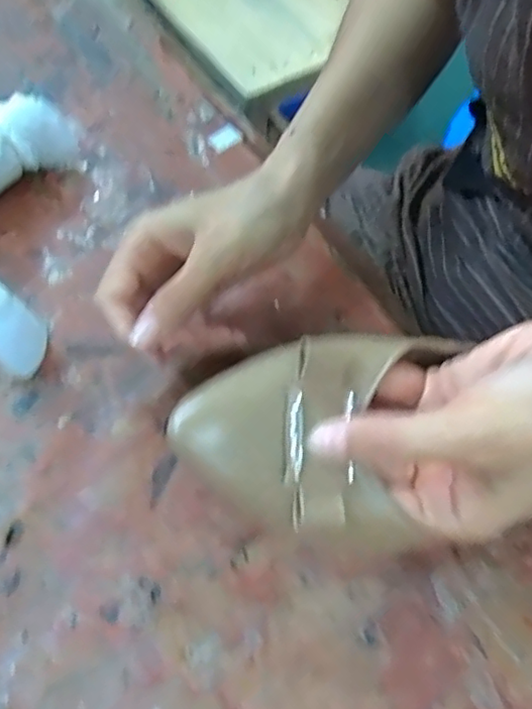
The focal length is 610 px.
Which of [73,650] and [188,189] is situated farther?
[188,189]

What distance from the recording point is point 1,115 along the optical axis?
0.386m

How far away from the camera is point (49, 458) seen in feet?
1.038

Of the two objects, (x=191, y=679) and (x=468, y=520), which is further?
(x=191, y=679)

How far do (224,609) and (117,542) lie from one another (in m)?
0.062

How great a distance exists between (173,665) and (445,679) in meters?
0.121

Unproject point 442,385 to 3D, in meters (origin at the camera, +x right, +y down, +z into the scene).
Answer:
(0.070, 0.013, 0.251)

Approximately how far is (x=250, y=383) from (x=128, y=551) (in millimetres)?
122

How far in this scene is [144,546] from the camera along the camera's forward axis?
0.299 metres

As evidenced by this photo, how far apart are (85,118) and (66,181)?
66 millimetres

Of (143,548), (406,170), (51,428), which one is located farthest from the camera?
(406,170)

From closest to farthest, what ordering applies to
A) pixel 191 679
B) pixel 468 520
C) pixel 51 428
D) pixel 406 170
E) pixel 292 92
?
pixel 468 520 → pixel 191 679 → pixel 51 428 → pixel 406 170 → pixel 292 92

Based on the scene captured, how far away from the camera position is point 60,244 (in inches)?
15.60

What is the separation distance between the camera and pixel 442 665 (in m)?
0.278

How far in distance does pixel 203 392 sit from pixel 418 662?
0.528ft

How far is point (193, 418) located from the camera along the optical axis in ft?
0.741

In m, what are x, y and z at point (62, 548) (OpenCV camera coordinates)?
(-0.101, 0.096, 0.295)

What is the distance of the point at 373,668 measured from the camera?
276mm

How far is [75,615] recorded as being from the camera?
0.279 metres

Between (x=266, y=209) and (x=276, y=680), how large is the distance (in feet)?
0.713

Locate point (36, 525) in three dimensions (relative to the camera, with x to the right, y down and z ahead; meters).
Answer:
(-0.116, 0.087, 0.299)

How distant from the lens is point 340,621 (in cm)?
28.4

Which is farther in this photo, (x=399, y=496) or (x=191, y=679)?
(x=191, y=679)
